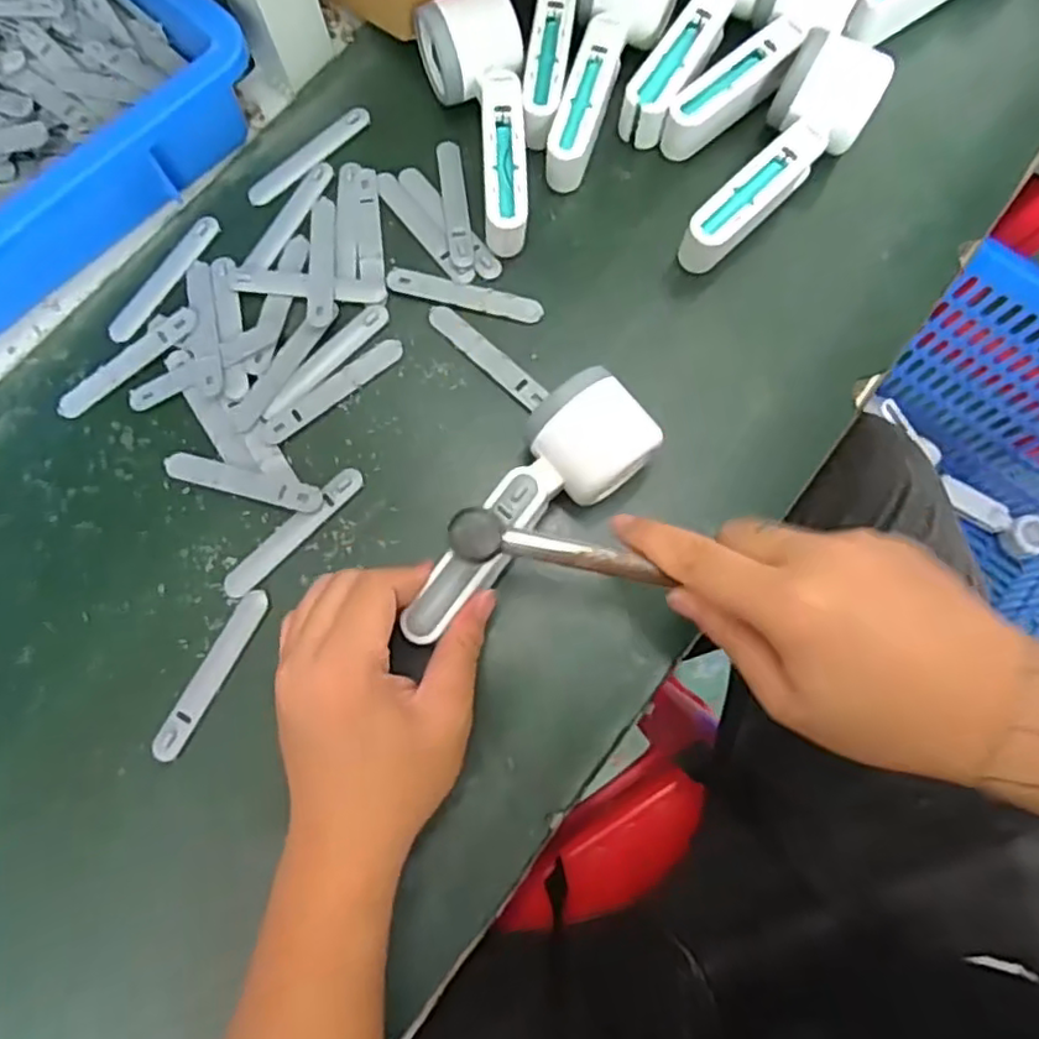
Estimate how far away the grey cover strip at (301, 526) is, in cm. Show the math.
Endpoints: (226, 595), (359, 471)
Actual size ≈ 10.3 cm
Size in the image = √((359 − 226)² + (595 − 471)²) = 182 px
Focal length ≈ 750 px
Distance = focal length × actual size / size in the image = 750 × 10.3 / 182 = 42.4 cm
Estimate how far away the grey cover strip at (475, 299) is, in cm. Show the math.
Endpoints: (387, 277), (543, 315)
Actual size ≈ 9.8 cm
Size in the image = √((543 − 387)² + (315 − 277)²) = 161 px
Distance = focal length × actual size / size in the image = 750 × 9.8 / 161 = 45.7 cm
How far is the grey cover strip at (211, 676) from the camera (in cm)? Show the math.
Endpoints: (262, 590), (158, 761)
Actual size ≈ 10.8 cm
Size in the image = √((262 − 158)² + (761 − 590)²) = 200 px
Distance = focal length × actual size / size in the image = 750 × 10.8 / 200 = 40.5 cm
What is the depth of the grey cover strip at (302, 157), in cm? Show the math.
Endpoints: (250, 203), (368, 111)
Actual size ≈ 9.6 cm
Size in the image = √((368 − 250)² + (203 − 111)²) = 150 px
Distance = focal length × actual size / size in the image = 750 × 9.6 / 150 = 48.0 cm
